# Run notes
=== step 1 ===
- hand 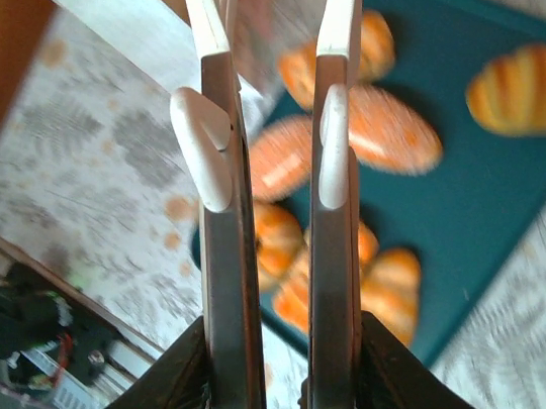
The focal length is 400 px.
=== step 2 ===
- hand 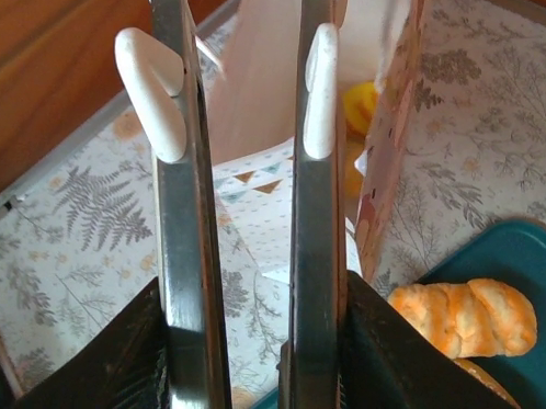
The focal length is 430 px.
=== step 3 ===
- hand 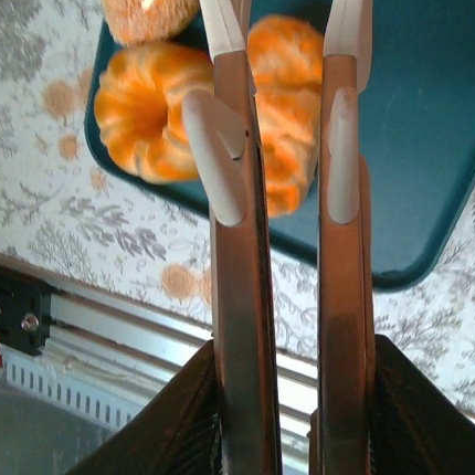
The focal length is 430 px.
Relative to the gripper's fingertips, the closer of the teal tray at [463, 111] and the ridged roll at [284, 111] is the ridged roll.
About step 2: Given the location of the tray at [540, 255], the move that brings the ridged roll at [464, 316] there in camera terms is 9.6 cm right, 3.5 cm up and 4.9 cm forward.
